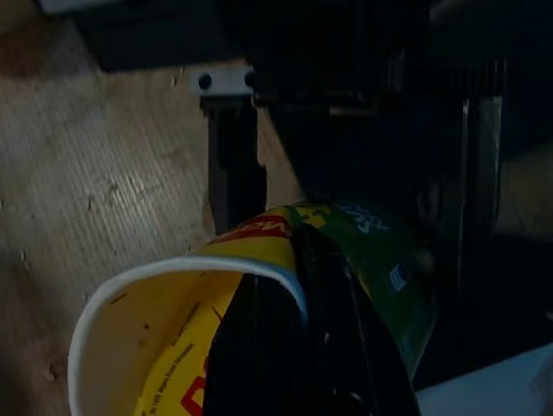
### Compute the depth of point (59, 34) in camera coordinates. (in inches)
10.6 inches.

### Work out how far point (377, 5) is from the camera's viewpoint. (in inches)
4.7 inches.

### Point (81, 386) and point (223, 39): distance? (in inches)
3.0 inches.

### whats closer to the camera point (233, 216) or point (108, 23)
Point (108, 23).

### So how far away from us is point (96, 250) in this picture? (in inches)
10.5 inches.

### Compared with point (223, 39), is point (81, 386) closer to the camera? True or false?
False.

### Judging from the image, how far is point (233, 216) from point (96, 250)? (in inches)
4.8 inches.

